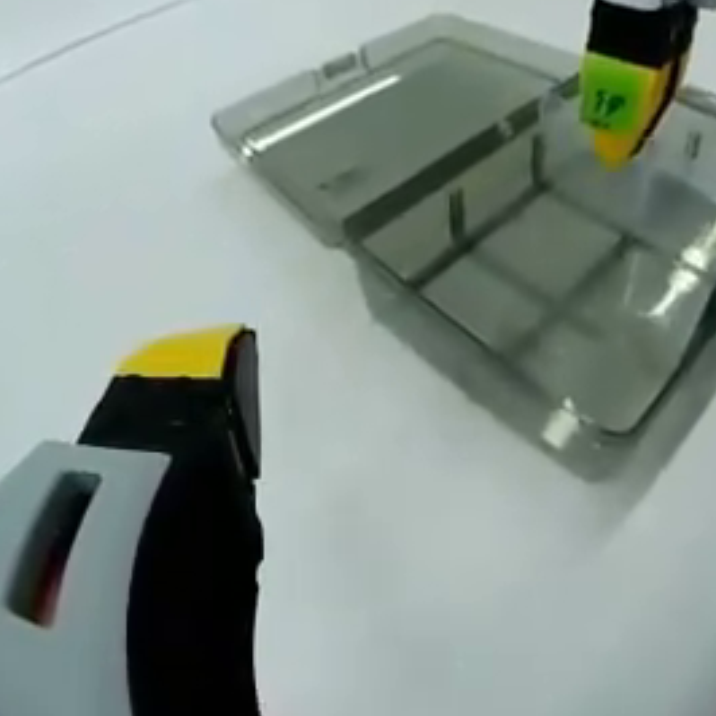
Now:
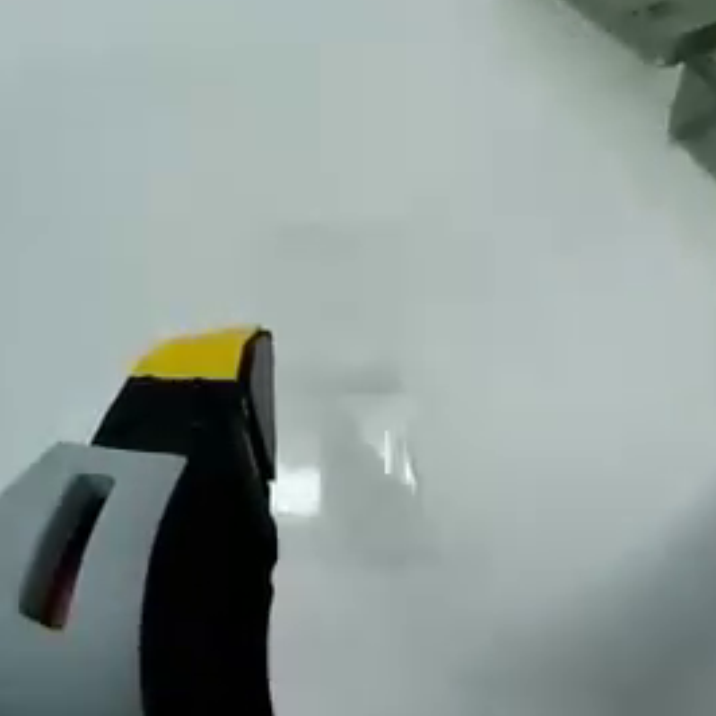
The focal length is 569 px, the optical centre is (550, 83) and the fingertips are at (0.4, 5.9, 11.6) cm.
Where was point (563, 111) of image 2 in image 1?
[270, 300]
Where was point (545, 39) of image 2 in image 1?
[259, 221]
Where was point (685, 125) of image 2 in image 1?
[387, 296]
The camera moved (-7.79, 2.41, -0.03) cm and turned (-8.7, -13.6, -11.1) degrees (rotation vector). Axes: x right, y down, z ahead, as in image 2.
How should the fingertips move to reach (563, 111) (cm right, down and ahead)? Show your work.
In image 1: (270, 300)
Lens distortion: too large to triangulate
Depth by eye ≈ 22.7 cm
Right of the camera = (x − centre x) × depth ÷ focal length = (563 − 550) × 22.7 ÷ 569 = 0.5 cm
Down from the camera = (y − centre y) × depth ÷ focal length = (111 − 83) × 22.7 ÷ 569 = 1.1 cm
From the fingertips = (right, down, depth) − fingertips = (0.5, 1.1, 22.7) − (0.4, 5.9, 11.6) = (0.1, -4.8, 11.1) cm
Between the fingers? no
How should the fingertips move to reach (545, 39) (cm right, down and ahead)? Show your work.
In image 1: (259, 221)
Lens distortion: too large to triangulate
Depth by eye ≈ 26.2 cm
Right of the camera = (x − centre x) × depth ÷ focal length = (545 − 550) × 26.2 ÷ 569 = -0.2 cm
Down from the camera = (y − centre y) × depth ÷ focal length = (39 − 83) × 26.2 ÷ 569 = -2.0 cm
From the fingertips = (right, down, depth) − fingertips = (-0.2, -2.0, 26.2) − (0.4, 5.9, 11.6) = (-0.6, -7.9, 14.6) cm
Between the fingers? no
